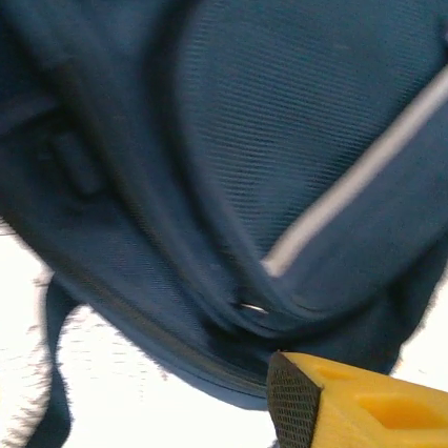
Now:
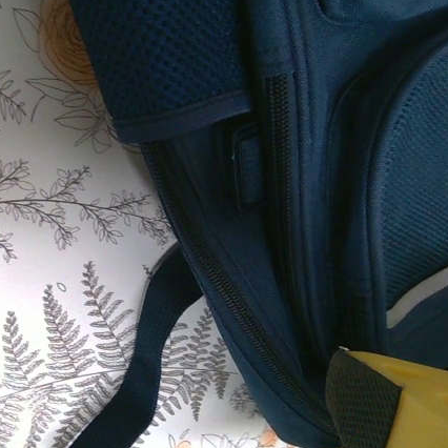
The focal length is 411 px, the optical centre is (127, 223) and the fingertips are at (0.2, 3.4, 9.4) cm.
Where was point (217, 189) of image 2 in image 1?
[47, 191]
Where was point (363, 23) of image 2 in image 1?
out of view
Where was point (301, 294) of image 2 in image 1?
[181, 268]
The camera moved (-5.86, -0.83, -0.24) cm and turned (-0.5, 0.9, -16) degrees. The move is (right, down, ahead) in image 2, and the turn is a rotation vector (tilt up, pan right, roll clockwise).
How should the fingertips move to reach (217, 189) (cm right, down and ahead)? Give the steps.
In image 1: (47, 191)
Lens distortion: small
Without the rotation = (47, 191) rotated by (0.5, -0.9, 16) degrees = (53, 166)
Shift in x = 53 − 217 = -164 px
Pixels from centre = 53 − 127 = -74 px
Depth = (focal length × move right − pixels from centre × move ahead) / shift = (411 × (-5.86) − (-74) × (-0.24)) / (-164) = (-2408.46 − 17.76) / (-164) = -2426.22 / (-164) = 14.8 cm
Right of the camera = (x − centre x) × depth / focal length = (217 − 127) × 14.8 / 411 = 3.2 cm
Down from the camera = (y − centre y) × depth / focal length = (189 − 223) × 14.8 / 411 = -1.2 cm
From the fingertips = (right, down, depth) − fingertips = (3.2, -1.2, 14.8) − (0.2, 3.4, 9.4) = (3.0, -4.6, 5.4) cm
Between the fingers? no
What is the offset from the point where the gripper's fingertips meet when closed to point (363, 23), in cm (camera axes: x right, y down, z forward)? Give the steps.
In image 1: out of view, so can't triangulate
Depth by eye ≈ 13.9 cm
Right of the camera ≈ 8.1 cm
Down from the camera ≈ -6.9 cm
From the fingertips = (right, down, depth) − fingertips = (8.1, -6.9, 13.9) − (0.2, 3.4, 9.4) = (7.9, -10.3, 4.5) cm
Between the fingers? no
